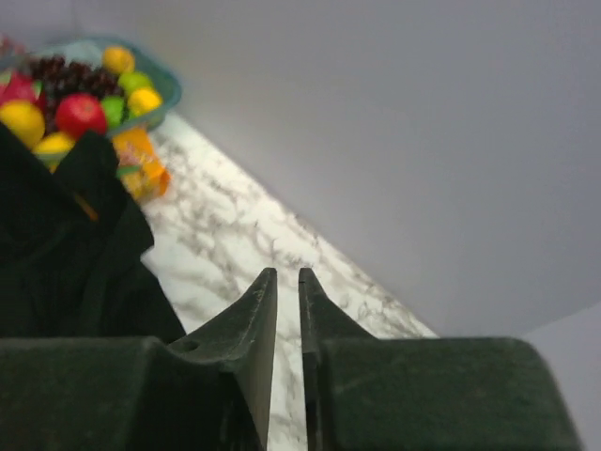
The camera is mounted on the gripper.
Q1. From the camera, how far is the point at column 59, row 273?
[a] 250.0cm
[b] 537.7cm
[c] 116.2cm
[d] 54.0cm
A1. [d]

Q2. Give me the direct distance from the point at column 428, row 74 to the point at column 300, row 426.
[a] 107.5cm
[b] 55.1cm
A2. [b]

Q3. Measure the straight-line distance from the point at column 43, row 42 to the point at column 59, row 273.
[a] 42.5cm
[b] 27.7cm
[c] 99.7cm
[d] 65.1cm
A3. [d]

Q4. At what distance from the camera does the point at column 456, row 14 appear?
[a] 9.5cm
[b] 20.8cm
[c] 98.1cm
[d] 45.1cm
A4. [d]

